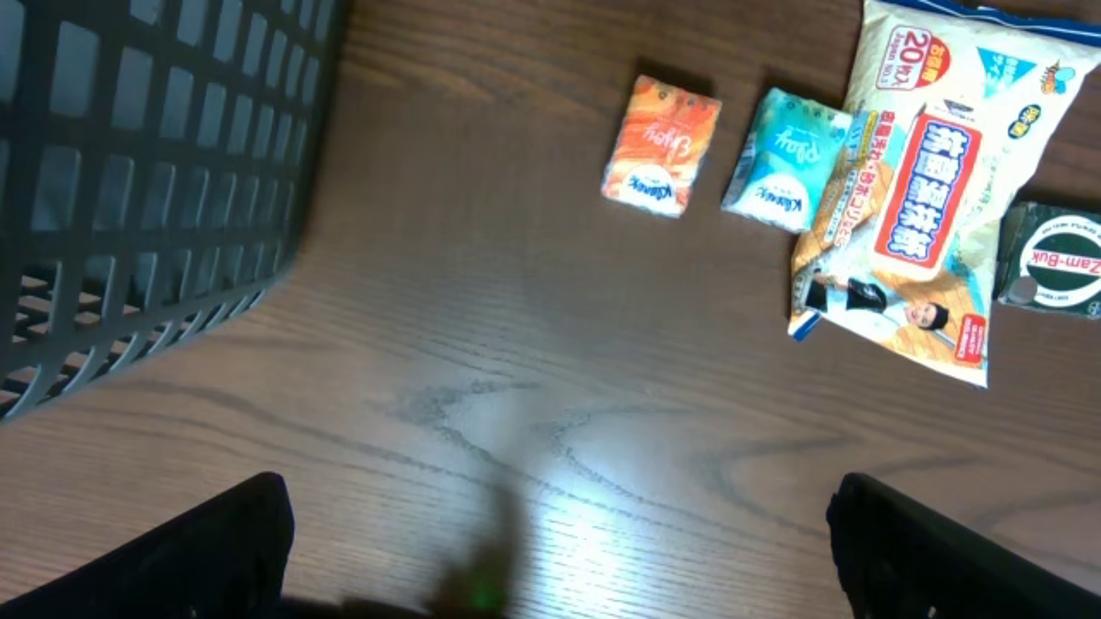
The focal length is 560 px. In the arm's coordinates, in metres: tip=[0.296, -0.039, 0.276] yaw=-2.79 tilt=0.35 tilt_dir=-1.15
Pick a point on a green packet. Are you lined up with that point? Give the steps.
Green packet: at (1050, 248)
Where the gripper would land: (564, 316)
Offset right in the image ≈ 0.295 m
Offset up in the image ≈ 0.049 m
Image right, in the arm's axes = (cos(yaw), sin(yaw)) = (cos(-2.79), sin(-2.79)) = (-0.939, -0.344)
Image up, in the arm's axes = (-sin(yaw), cos(yaw)) = (0.344, -0.939)
Move = offset right · image right + offset up · image up = 0.295 · (-0.939, -0.344) + 0.049 · (0.344, -0.939) = (-0.260, -0.147) m
Goal = tip + move = (0.296, -0.039) + (-0.260, -0.147) = (0.036, -0.186) m
Length of the move = √((-0.260)² + (-0.147)²) = 0.299 m
Lined up (within 0.02 m)? 0.299 ≥ 0.02, so no
